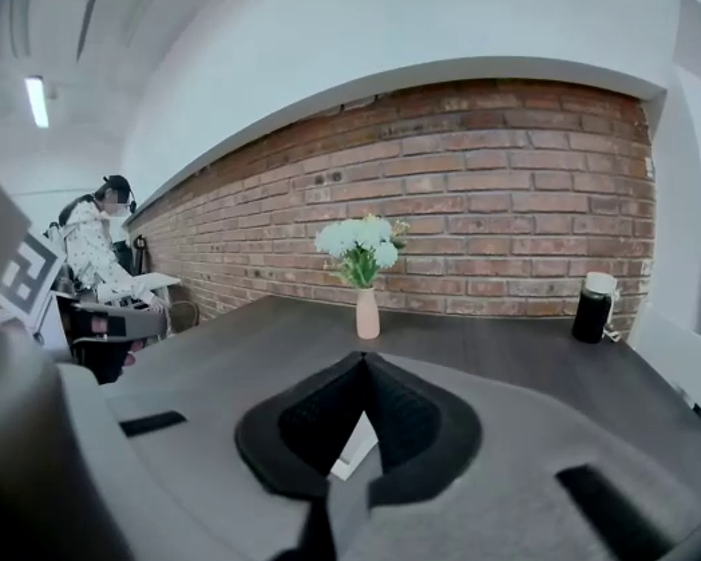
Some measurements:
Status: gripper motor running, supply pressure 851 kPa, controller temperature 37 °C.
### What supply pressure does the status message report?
851 kPa

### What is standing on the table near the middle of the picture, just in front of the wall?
It is a pink vase holding pale flowers with green leaves.

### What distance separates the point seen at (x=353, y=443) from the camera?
About 8.9 inches.

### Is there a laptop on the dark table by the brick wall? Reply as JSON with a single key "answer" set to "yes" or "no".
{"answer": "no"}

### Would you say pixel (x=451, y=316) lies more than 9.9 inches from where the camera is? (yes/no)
Yes.

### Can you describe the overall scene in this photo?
A gripper is held over a dark tabletop beside a brick wall, with a vase of flowers and a dark container with a pale lid on the table. In the background on the left, a person in light patterned clothing is near another table. The upper walls are white and a ceiling light is on.

